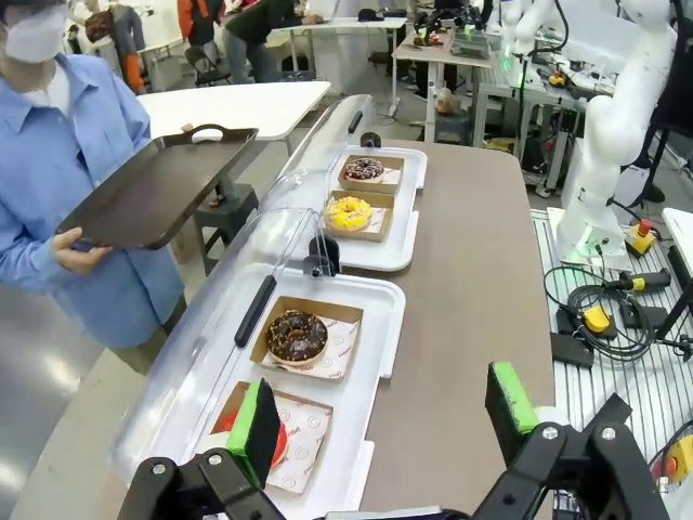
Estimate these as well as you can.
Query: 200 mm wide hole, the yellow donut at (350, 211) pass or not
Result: yes
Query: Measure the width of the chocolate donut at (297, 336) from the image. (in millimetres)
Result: 87
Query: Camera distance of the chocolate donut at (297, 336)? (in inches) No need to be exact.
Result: 23
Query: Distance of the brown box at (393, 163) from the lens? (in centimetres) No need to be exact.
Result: 96
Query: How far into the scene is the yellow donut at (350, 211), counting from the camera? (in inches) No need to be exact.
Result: 31
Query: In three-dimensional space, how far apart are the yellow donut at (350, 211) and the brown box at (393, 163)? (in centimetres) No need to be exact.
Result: 25
